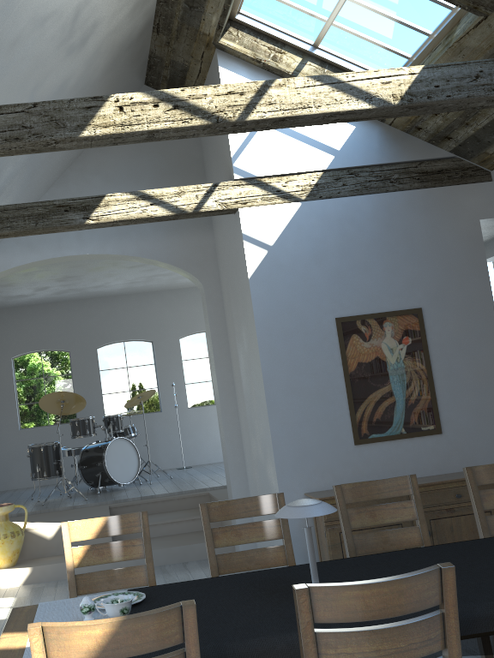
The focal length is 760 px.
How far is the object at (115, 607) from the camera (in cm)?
297.2
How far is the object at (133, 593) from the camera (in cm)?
324.0
